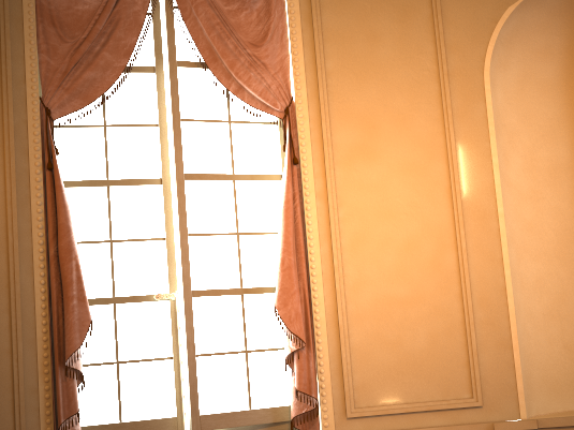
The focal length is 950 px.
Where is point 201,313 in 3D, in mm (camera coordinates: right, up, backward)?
(-444, -514, -4993)

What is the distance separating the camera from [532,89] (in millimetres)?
5280

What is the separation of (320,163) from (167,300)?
1082 mm

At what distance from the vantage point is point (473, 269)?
4892mm

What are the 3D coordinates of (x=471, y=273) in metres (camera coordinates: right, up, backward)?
(0.96, -0.31, -4.89)

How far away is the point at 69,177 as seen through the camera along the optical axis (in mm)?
5071

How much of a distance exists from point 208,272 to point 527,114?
1965 millimetres

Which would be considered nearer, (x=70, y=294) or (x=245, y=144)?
(x=70, y=294)

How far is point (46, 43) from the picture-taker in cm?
490

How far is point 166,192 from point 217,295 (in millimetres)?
618

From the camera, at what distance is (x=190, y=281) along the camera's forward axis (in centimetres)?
498

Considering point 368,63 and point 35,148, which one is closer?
point 35,148

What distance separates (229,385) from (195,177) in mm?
1110

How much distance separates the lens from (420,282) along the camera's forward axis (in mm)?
4935

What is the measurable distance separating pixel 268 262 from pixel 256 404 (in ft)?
2.51

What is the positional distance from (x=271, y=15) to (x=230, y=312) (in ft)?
5.29

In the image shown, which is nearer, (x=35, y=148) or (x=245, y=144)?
(x=35, y=148)

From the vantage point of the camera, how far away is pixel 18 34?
4856 millimetres

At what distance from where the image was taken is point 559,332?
507 centimetres

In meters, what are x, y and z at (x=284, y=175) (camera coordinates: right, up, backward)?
(-0.01, 0.21, -5.02)

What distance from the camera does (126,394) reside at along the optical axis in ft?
16.2
